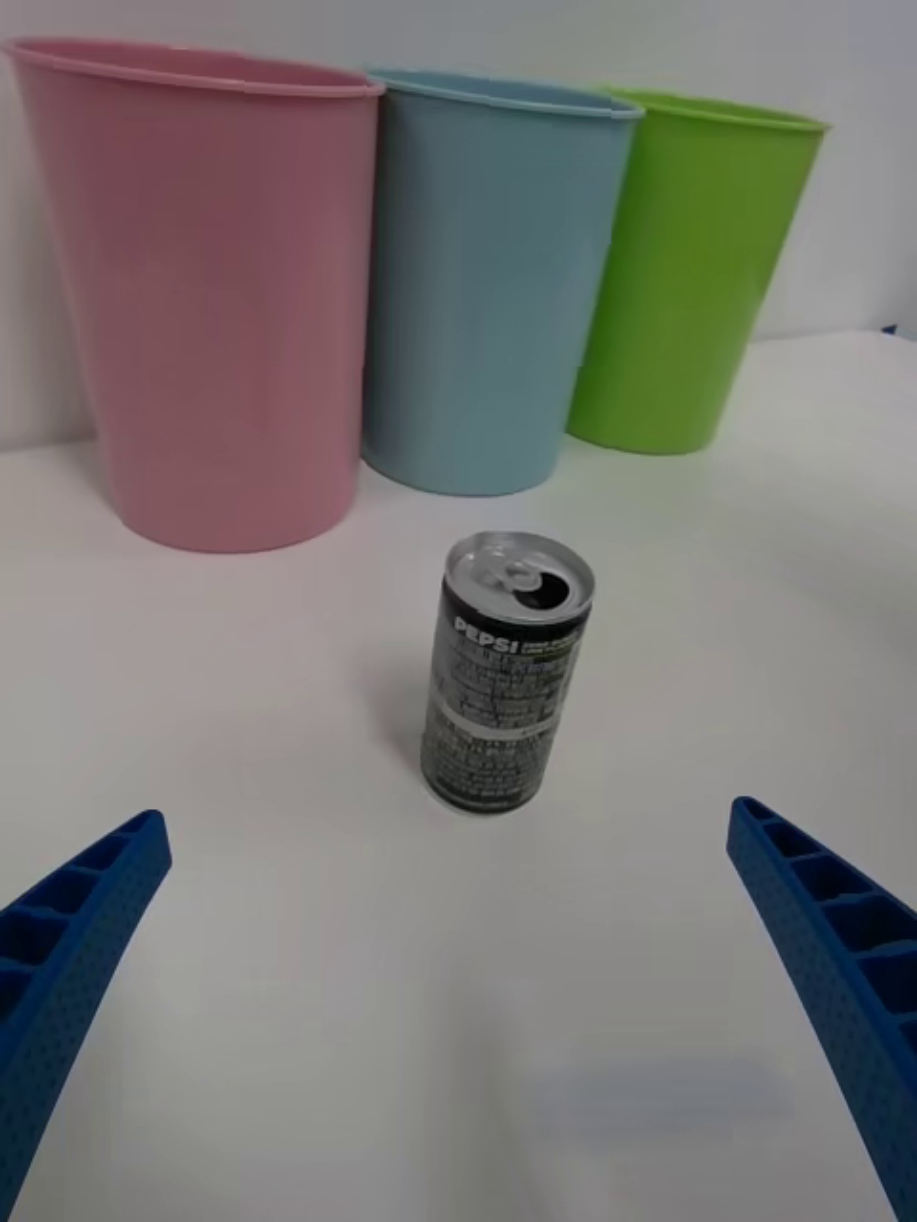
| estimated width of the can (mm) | 51 |
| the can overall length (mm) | 111 |
